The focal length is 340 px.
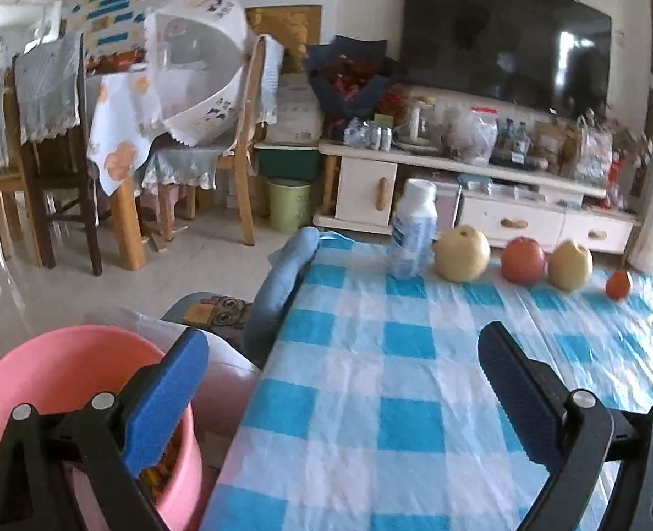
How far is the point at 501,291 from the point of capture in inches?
17.45

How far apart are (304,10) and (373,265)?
1.512 m

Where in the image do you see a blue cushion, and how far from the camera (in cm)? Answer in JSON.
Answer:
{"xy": [282, 282], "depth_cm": 42.3}

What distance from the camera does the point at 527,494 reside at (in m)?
0.182

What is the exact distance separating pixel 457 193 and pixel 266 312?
1.200 metres

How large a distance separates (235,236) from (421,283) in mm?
1249

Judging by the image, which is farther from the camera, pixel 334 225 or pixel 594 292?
pixel 334 225

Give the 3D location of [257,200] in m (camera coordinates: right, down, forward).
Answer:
(-0.354, -0.331, 1.681)

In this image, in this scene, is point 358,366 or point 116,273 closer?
point 358,366

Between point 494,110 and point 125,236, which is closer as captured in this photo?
point 125,236

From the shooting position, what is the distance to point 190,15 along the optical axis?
84.6 centimetres

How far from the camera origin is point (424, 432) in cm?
24.9

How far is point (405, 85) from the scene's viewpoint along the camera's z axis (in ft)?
4.701

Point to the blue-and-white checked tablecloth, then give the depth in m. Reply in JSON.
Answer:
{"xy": [403, 425], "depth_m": 0.256}

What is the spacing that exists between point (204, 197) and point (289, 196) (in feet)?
1.973

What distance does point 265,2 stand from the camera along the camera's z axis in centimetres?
131.5

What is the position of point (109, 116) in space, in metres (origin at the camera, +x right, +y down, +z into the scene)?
(-0.761, -0.490, 0.904)

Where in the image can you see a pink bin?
[45,387]

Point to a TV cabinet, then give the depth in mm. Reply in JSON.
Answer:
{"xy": [486, 200], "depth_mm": 1360}

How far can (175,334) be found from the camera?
0.311 m

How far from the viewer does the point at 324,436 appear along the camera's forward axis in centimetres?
24.6
